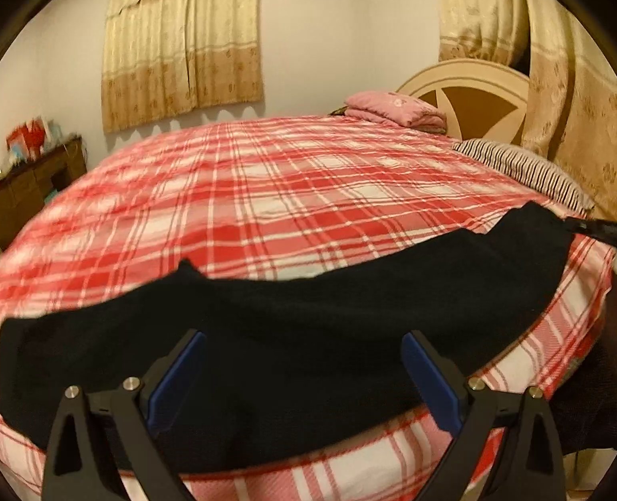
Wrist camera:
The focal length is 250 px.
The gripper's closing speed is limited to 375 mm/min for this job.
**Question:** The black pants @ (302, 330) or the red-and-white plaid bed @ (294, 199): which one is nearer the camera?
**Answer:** the black pants

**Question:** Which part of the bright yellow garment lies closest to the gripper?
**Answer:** The garment is black, not yellow.

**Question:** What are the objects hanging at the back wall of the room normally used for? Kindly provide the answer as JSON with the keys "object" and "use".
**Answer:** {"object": "curtains", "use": "covering windows to block light and provide privacy"}

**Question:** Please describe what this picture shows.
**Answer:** A dark garment is spread across a bed with a patterned cover in a bedroom, with gripper jaws visible at the lower edge of the view.

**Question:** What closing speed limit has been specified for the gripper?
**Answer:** 375 mm/min

